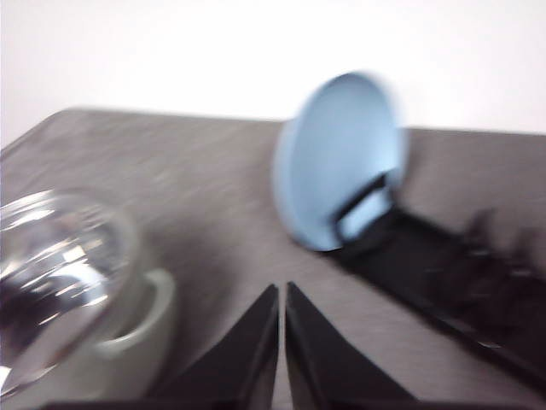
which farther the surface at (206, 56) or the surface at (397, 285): the surface at (206, 56)
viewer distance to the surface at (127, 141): 0.78 meters
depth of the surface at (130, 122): 0.84 meters
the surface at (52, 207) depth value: 0.42 meters
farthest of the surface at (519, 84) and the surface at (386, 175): the surface at (519, 84)
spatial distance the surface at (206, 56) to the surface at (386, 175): 0.44 meters
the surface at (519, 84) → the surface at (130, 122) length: 0.73 meters
